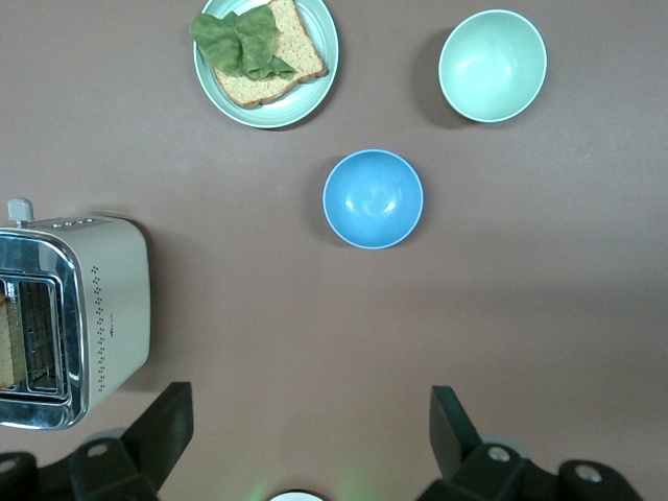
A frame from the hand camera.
### Would a gripper entering from the right border of the photo reach the toaster sooner than one entering from the left border?
no

### If this photo were flipped left to right, which half would the toaster appear in, right or left?
right

